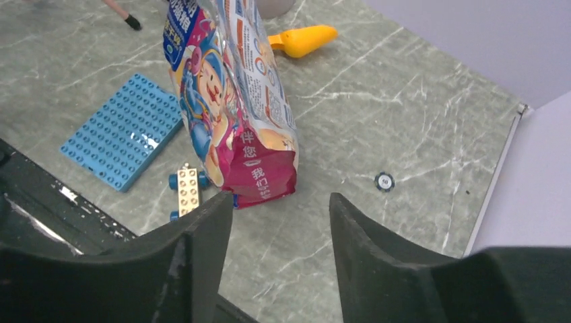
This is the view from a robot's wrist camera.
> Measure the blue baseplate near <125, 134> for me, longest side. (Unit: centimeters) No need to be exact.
19cm.
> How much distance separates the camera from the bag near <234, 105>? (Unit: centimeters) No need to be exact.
32cm.
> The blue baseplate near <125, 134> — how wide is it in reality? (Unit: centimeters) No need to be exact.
13cm.
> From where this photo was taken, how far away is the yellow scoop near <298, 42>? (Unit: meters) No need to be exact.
0.58m.
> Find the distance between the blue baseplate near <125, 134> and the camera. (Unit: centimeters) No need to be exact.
51cm.
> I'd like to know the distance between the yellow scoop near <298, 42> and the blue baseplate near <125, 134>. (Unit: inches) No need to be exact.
14in.
